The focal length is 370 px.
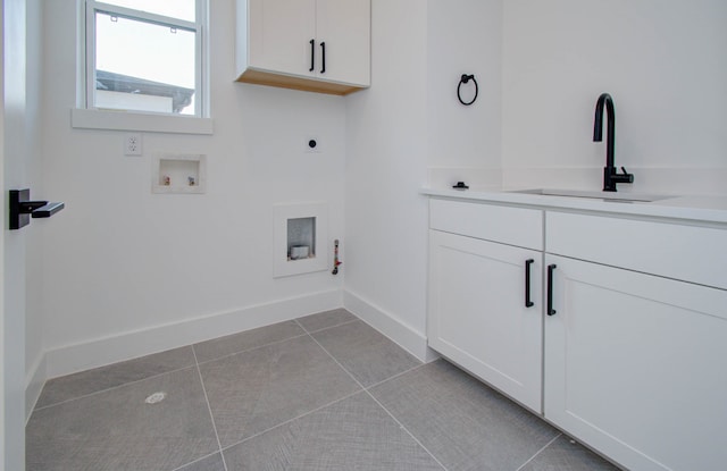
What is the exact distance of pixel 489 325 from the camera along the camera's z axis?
1.59 metres

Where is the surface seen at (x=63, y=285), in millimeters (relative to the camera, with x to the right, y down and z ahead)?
(-1460, 243, 1816)

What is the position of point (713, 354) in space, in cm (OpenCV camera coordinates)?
(90, 31, 96)

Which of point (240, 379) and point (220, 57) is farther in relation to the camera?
point (220, 57)

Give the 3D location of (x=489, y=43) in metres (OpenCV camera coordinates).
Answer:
(0.70, -1.07, 2.08)

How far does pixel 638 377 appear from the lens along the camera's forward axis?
1.11 metres

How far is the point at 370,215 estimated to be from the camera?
236 cm

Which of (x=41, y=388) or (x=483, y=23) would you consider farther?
(x=483, y=23)

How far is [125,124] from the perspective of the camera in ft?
6.16

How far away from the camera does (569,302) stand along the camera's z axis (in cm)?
129

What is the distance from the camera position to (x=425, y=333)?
1960mm

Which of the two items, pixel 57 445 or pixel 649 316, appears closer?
pixel 649 316

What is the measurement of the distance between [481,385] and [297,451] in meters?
0.88

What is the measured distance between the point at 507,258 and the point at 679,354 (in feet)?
1.99

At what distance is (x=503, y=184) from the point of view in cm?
219

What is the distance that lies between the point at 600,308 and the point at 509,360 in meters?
0.45

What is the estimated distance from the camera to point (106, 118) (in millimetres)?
1827

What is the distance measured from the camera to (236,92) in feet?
7.13

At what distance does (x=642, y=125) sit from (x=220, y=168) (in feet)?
6.88

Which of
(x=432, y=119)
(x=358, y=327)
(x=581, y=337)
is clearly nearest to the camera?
(x=581, y=337)

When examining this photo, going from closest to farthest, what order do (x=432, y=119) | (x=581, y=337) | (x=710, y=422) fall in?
(x=710, y=422)
(x=581, y=337)
(x=432, y=119)

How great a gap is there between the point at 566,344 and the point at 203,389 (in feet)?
5.00

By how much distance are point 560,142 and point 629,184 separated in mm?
411
